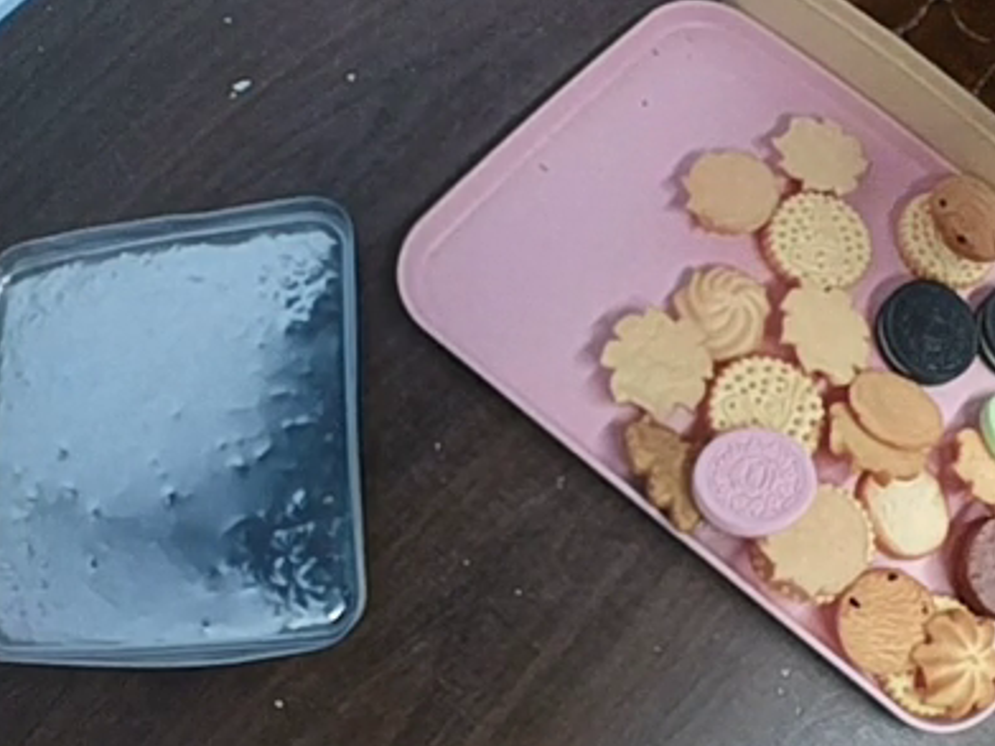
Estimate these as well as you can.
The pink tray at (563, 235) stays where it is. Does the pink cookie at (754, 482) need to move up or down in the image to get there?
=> up
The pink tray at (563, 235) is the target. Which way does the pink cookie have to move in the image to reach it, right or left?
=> left
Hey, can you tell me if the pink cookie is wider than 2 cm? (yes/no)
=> yes
